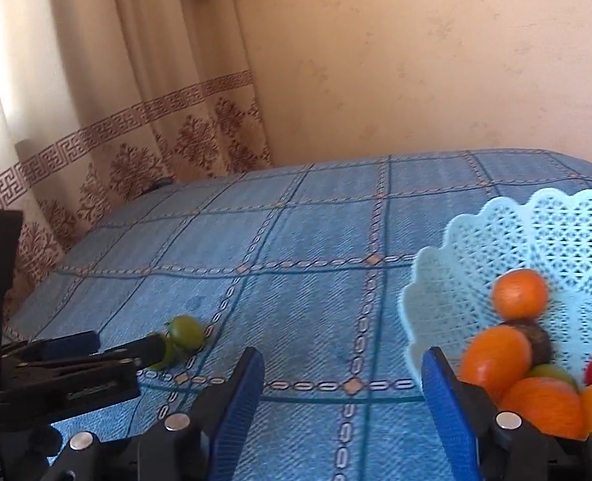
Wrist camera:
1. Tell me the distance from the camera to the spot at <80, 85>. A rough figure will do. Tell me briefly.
The spot at <80, 85> sits about 55 cm away.
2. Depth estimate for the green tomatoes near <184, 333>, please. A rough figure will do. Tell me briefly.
Somewhere near 25 cm.
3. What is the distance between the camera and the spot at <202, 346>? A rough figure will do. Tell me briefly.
I'd estimate 26 cm.
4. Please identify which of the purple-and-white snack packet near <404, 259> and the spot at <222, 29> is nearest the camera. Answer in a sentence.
I can't find the purple-and-white snack packet in this picture.
